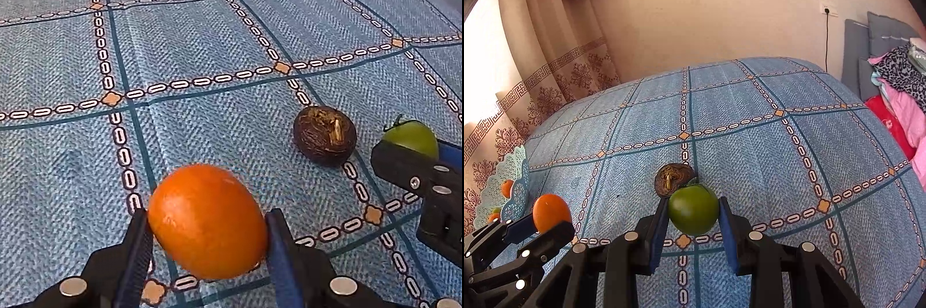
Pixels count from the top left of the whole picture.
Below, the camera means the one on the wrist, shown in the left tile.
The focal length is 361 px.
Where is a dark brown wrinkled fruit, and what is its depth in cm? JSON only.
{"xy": [325, 135], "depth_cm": 19.8}
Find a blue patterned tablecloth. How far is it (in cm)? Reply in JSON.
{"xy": [34, 156], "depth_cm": 19.7}
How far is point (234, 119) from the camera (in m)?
0.230
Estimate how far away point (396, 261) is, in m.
0.165
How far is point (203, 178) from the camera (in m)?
0.110
